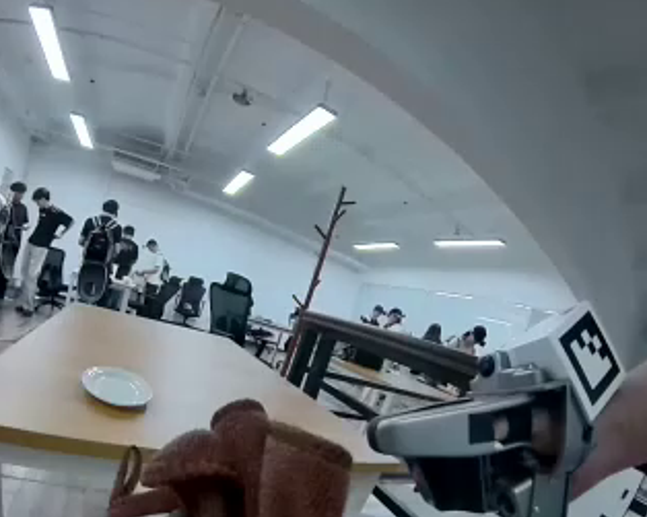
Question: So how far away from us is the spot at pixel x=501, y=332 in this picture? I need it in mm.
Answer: 4244 mm or so.

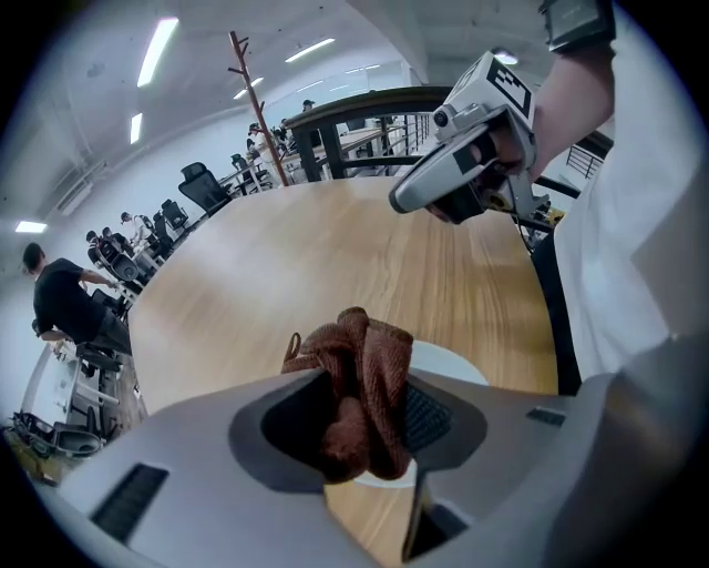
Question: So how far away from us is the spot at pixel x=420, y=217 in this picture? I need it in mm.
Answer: 297 mm or so.

